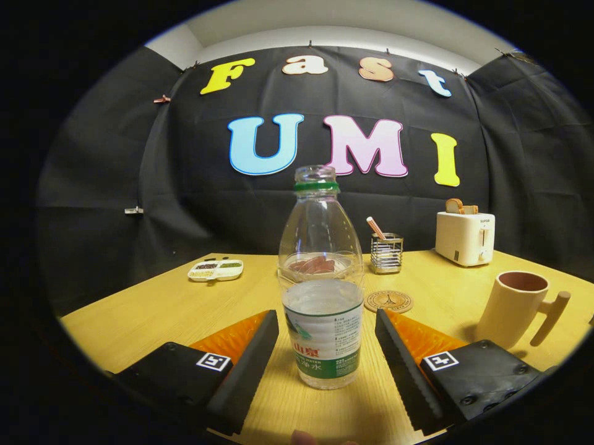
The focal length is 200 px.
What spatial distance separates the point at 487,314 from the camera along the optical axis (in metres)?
0.131

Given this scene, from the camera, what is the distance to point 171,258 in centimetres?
80.7

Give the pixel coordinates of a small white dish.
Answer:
[215,269]

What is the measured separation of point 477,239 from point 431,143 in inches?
23.53

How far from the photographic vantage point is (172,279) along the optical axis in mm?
488

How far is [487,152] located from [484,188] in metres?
0.271

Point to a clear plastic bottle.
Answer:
(323, 290)

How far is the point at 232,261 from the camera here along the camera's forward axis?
1.919ft

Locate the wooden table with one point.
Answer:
[164,309]

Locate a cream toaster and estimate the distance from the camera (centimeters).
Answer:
(466,237), 40.3 centimeters

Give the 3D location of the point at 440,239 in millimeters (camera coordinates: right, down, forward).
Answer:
(471, 62, 550)

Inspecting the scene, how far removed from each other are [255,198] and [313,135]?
36.2 centimetres

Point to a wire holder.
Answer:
[387, 253]

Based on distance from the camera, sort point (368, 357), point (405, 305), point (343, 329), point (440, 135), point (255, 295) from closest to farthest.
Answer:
1. point (343, 329)
2. point (368, 357)
3. point (405, 305)
4. point (255, 295)
5. point (440, 135)

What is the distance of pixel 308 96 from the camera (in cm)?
73.2

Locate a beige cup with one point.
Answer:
(515, 307)

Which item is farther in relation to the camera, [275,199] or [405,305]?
[275,199]

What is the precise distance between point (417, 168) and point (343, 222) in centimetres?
79.4

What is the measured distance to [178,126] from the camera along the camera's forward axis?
766mm

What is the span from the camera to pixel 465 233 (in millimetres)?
405

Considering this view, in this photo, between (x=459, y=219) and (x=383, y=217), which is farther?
(x=383, y=217)

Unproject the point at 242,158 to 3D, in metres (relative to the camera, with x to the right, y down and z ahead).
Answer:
(-0.226, -0.289, 0.754)

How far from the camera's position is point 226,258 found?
0.720 metres
